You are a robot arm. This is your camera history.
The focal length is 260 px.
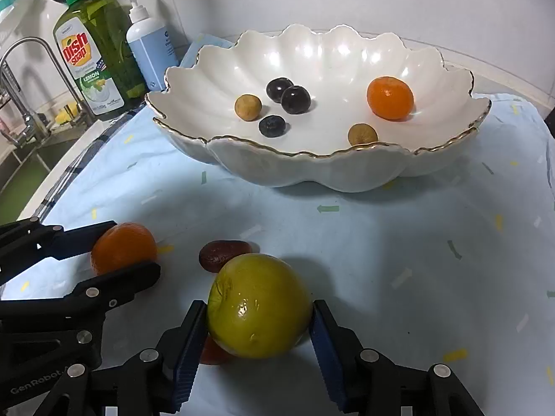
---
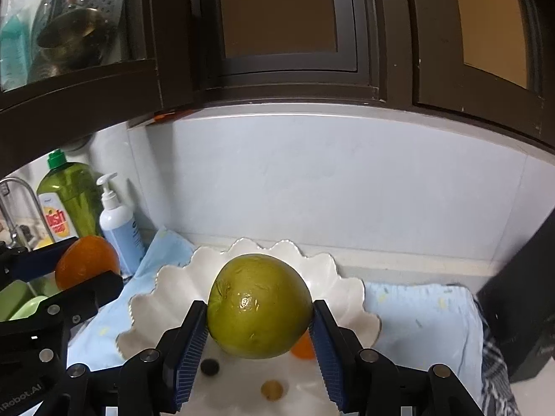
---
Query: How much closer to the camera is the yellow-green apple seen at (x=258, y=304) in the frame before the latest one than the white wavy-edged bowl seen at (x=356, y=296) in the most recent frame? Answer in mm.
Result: 187 mm
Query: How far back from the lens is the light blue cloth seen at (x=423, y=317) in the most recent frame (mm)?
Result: 287 mm
